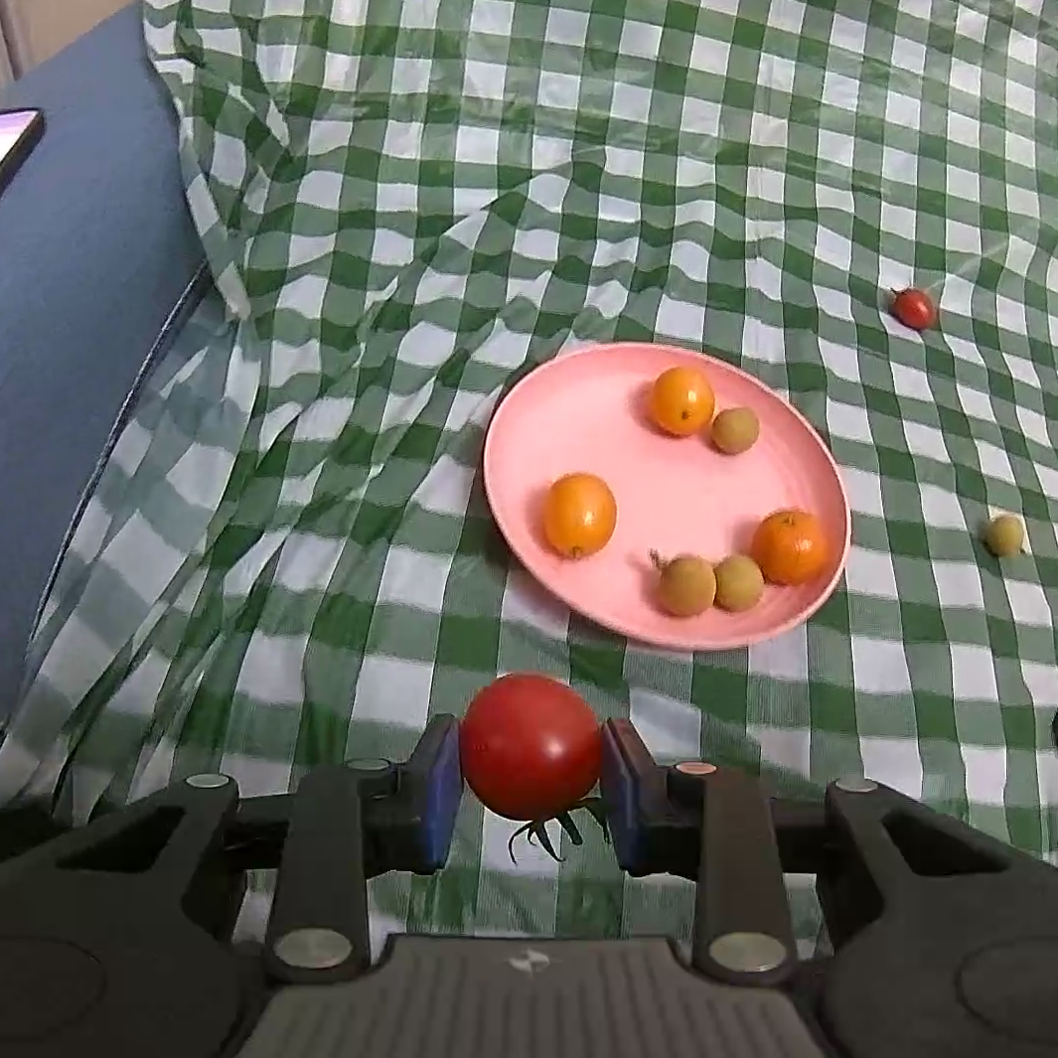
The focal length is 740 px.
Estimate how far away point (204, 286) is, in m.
0.401
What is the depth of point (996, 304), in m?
0.523
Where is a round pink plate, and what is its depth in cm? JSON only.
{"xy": [585, 408], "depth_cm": 41.5}
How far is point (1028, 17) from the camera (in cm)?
44.2
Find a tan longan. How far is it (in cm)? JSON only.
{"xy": [1002, 534], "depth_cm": 39.4}
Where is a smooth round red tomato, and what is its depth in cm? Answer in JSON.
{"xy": [530, 746], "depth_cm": 13.4}
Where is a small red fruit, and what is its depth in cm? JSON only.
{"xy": [915, 306], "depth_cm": 49.8}
